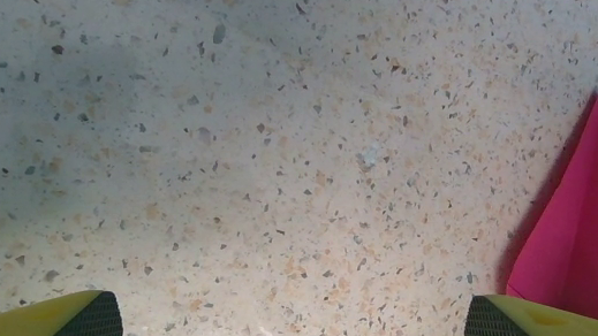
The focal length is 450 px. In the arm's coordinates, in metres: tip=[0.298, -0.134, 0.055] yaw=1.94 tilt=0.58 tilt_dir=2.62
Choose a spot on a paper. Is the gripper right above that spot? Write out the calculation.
Paper: at (584, 262)
Spot straight below the gripper: (223, 248)
Gap right in the picture ≈ 0.165 m
Gap up in the picture ≈ -0.030 m
Picture right, in the arm's axes = (cos(yaw), sin(yaw)) = (cos(1.94), sin(1.94)) = (-0.361, 0.933)
Picture up, in the arm's axes = (-sin(yaw), cos(yaw)) = (-0.933, -0.361)
Move = gap right · picture right + gap up · picture up = 0.165 · (-0.361, 0.933) + (-0.030) · (-0.933, -0.361) = (-0.032, 0.165) m
New position = tip + move = (0.298, -0.134) + (-0.032, 0.165) = (0.266, 0.031) m
Length of the move = √((-0.032)² + 0.165²) = 0.168 m
Lined up (within 0.02 m)? 0.168 ≥ 0.02, so no
